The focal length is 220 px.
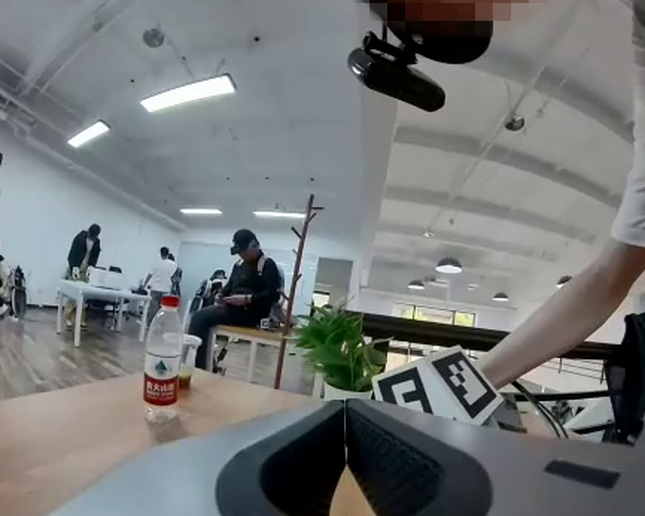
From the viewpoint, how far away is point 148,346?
13.07 inches

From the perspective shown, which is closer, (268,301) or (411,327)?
(411,327)

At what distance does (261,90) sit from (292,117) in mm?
648

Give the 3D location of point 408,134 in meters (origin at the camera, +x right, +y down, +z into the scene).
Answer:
(1.322, -2.001, 3.287)

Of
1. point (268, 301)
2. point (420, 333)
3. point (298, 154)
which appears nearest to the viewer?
point (420, 333)

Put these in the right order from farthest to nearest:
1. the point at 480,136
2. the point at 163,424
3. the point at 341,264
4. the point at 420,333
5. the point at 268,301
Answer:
the point at 341,264 → the point at 480,136 → the point at 268,301 → the point at 420,333 → the point at 163,424

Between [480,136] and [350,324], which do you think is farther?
[480,136]

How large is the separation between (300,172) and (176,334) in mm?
4980

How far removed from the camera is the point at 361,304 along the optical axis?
6491mm

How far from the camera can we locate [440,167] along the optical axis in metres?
3.751

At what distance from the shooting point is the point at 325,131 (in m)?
3.639

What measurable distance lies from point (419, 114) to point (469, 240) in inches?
157.88

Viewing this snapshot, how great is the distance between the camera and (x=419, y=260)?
6.333m

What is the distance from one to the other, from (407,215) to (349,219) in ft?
5.097

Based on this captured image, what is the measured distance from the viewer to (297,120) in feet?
11.351

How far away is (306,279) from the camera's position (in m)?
6.085

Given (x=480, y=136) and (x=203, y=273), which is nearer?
(x=480, y=136)

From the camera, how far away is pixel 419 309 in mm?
6238

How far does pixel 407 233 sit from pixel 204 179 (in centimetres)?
555.8

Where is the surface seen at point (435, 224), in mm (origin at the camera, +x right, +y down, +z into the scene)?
(2915, -941, 5458)

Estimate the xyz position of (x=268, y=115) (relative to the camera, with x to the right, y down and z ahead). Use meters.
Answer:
(-0.889, -2.323, 3.434)

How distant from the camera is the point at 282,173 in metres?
5.083

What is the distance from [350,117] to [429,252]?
14.910 ft
